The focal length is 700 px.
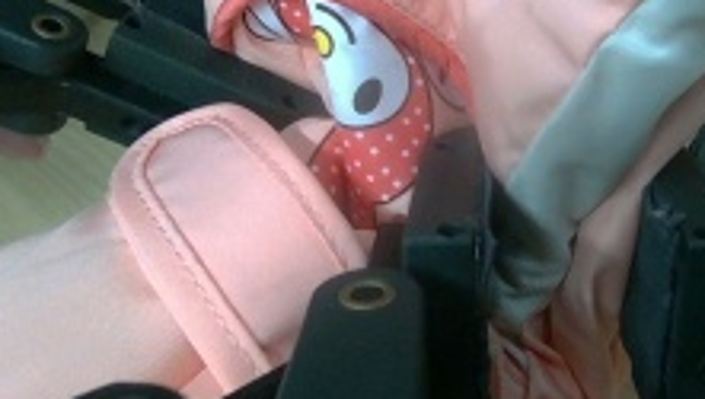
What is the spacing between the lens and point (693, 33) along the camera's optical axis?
6.4 cm

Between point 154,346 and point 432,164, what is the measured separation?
39 mm

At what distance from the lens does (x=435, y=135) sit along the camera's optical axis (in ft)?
0.309

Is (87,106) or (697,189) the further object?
(87,106)

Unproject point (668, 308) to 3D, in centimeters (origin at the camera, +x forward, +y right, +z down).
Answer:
(7.2, 3.4, 1.2)

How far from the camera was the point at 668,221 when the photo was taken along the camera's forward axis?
0.072 m

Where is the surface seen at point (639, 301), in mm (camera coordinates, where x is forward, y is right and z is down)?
(81, 35, 13)

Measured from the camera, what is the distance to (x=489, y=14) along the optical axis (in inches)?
3.07

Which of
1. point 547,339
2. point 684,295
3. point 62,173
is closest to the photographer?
point 684,295

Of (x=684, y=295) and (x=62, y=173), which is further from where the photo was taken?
(x=62, y=173)

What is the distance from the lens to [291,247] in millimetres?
87

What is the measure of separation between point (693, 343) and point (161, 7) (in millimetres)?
96

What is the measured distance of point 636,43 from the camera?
0.065m

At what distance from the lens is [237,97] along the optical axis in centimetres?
10.3

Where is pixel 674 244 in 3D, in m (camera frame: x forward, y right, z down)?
(0.070, 0.035, 0.005)

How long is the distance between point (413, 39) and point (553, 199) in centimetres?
2.8

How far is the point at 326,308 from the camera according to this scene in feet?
0.222

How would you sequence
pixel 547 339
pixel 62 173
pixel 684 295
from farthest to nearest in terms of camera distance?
pixel 62 173
pixel 547 339
pixel 684 295

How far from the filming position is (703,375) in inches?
2.88

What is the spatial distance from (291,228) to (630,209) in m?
0.042

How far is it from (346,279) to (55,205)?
206 mm

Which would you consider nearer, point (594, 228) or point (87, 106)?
point (594, 228)
